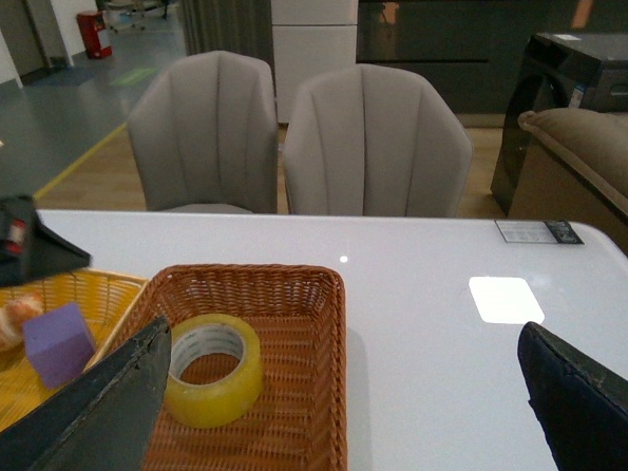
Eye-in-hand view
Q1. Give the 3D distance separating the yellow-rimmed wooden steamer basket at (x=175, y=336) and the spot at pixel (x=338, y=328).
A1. Yellow-rimmed wooden steamer basket not visible.

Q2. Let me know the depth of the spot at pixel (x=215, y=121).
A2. About 122.3 cm.

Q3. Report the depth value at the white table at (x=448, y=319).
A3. About 57.5 cm.

